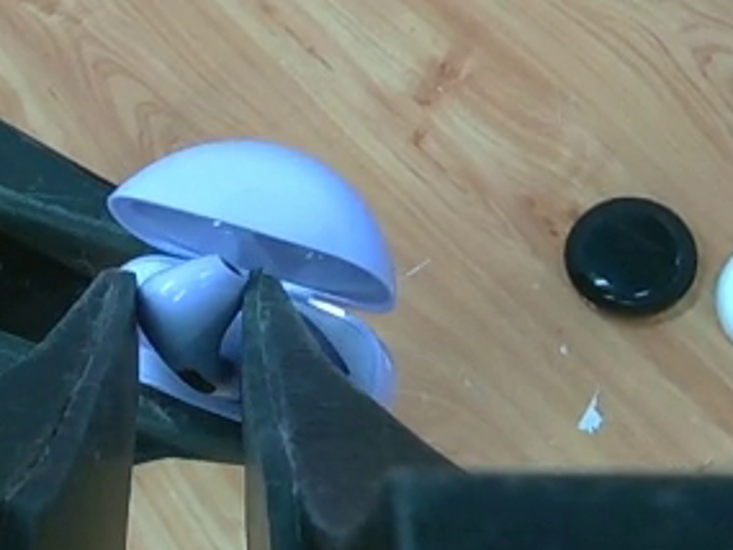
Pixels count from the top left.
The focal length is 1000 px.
closer to viewer the small black round case at pixel (631, 255) vs the lilac earbud at pixel (191, 325): the lilac earbud
breadth of the small black round case at pixel (631, 255): 49 mm
